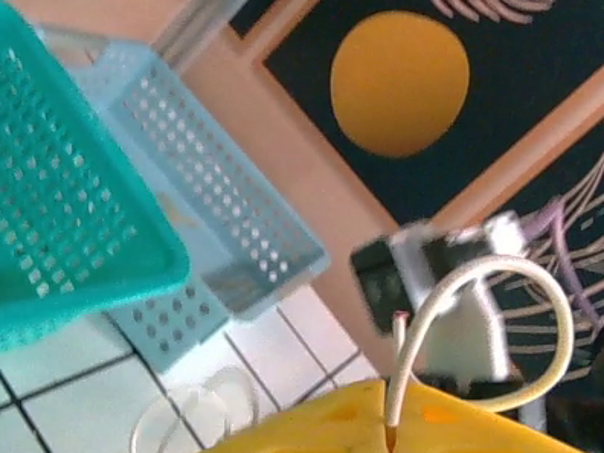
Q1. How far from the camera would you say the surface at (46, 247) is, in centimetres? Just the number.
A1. 41.6

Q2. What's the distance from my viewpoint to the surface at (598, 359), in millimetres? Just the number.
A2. 250

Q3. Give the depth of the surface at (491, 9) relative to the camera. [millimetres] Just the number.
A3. 671

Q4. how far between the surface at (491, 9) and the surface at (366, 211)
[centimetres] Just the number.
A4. 28.5

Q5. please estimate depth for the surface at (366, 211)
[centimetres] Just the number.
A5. 76.0

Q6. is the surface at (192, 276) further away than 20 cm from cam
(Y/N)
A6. Y

